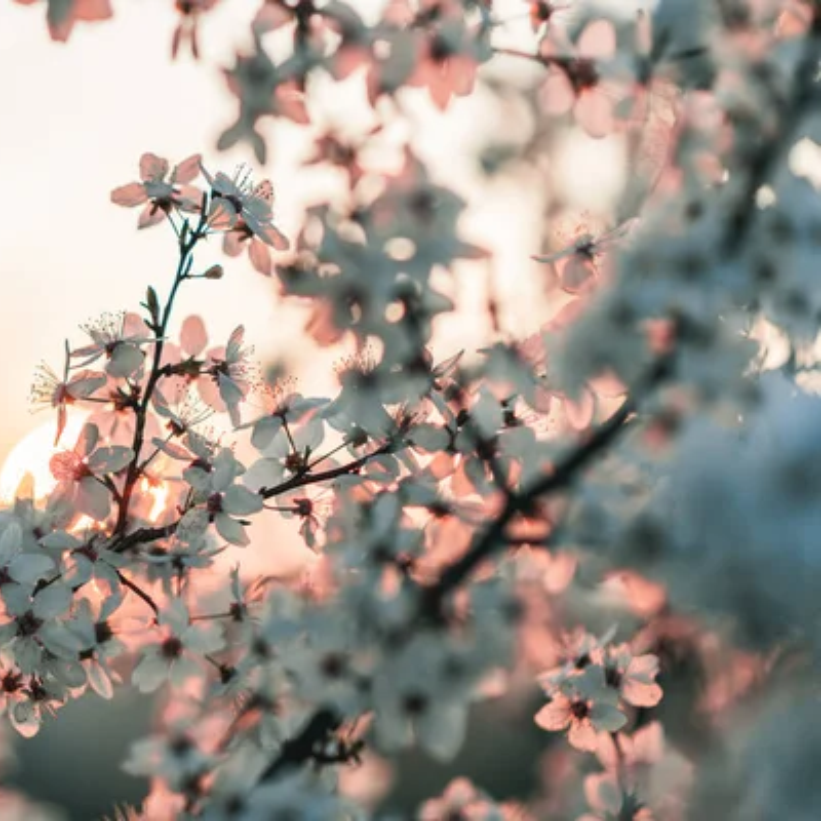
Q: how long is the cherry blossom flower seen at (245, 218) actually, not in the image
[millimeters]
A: 23 mm.
